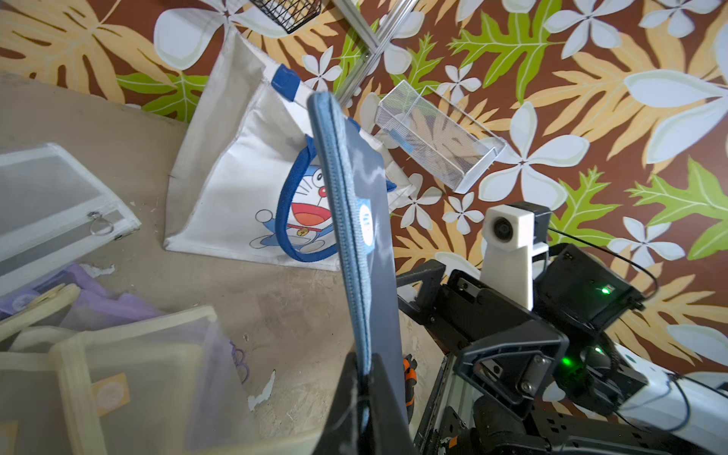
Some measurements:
### does pixel 239,226 sit closer to the lens than pixel 215,360 does
(Y/N)
N

### From the camera, how far is pixel 356,74 in centimetres?
76.5 cm

### In terms of distance from the camera, does pixel 465,69 exceed pixel 271,253? (Y/N)
Y

### i need the depth for pixel 554,124
[centimetres]
55.3 cm

### the depth at pixel 322,80 in centimetres?
72.3 cm

